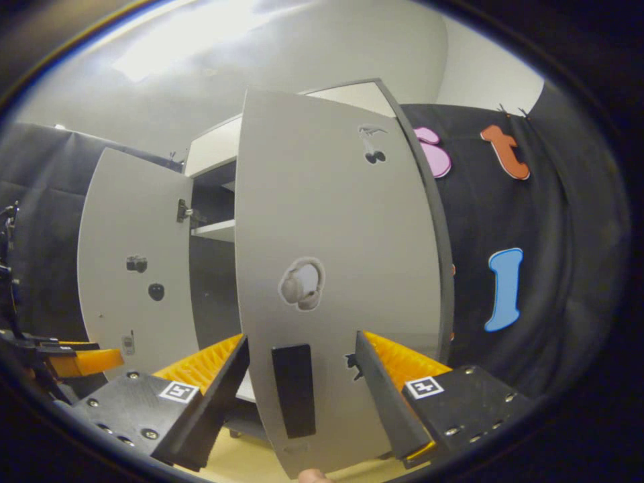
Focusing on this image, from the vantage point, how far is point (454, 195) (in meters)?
0.560

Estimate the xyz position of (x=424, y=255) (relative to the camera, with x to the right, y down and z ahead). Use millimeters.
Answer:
(125, 18, 243)

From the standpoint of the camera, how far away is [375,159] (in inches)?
9.67

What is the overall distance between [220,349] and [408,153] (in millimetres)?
338

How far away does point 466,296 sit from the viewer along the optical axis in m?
0.535

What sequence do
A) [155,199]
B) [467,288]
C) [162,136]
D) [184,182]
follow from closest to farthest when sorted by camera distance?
[155,199] → [184,182] → [467,288] → [162,136]

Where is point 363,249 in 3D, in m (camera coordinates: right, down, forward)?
(0.042, 0.009, 0.215)

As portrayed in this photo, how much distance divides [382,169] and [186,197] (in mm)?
443

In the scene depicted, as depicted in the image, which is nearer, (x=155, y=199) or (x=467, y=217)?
(x=155, y=199)

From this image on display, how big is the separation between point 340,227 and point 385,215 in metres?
0.060

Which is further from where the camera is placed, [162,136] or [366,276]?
[162,136]

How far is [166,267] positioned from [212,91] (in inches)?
46.66

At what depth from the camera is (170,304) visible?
14.21 inches

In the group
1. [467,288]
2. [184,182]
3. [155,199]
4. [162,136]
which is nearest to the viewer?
[155,199]

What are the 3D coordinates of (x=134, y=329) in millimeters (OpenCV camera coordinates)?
(-343, 185, 259)

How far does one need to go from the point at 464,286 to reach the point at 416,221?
1.518 ft

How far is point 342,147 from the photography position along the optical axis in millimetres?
231

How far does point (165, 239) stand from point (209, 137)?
0.322m

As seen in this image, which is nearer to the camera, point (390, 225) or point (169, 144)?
point (390, 225)

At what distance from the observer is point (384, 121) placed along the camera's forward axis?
27.9cm

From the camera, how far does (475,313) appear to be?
0.519m

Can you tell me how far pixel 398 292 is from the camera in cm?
22.1

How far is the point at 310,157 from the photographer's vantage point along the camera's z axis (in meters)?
0.213
